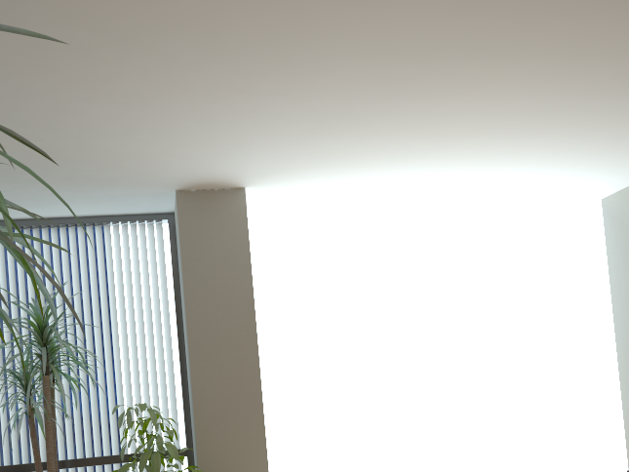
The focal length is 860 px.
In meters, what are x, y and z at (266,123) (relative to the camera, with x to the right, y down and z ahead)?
(-0.33, -0.76, 6.06)

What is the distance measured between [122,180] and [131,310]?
1.60m

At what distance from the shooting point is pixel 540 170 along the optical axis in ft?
26.2

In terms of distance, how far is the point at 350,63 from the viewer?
5154mm

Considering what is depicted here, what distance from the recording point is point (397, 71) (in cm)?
534

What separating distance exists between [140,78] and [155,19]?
757 mm

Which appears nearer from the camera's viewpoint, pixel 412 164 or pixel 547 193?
pixel 412 164

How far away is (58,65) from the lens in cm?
484

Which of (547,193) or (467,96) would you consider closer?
(467,96)

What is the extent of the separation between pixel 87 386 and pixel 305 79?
165 inches

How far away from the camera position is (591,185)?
347 inches

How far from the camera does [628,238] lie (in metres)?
8.96

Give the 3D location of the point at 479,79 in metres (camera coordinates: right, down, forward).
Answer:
(1.03, -0.97, 5.58)

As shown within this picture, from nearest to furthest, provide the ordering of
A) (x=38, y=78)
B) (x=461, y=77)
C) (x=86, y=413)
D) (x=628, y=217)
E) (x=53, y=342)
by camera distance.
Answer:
(x=38, y=78) < (x=461, y=77) < (x=53, y=342) < (x=86, y=413) < (x=628, y=217)

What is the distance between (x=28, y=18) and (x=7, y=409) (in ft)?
15.5

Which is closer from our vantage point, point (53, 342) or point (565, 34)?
point (565, 34)

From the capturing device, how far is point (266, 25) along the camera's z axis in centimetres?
457

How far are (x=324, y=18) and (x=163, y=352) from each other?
453 cm

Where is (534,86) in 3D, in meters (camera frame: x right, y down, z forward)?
(1.44, -0.96, 5.79)

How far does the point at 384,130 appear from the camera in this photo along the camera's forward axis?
21.1 ft

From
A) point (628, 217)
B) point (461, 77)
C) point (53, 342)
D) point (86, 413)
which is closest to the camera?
point (461, 77)

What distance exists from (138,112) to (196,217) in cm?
203

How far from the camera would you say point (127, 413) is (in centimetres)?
696
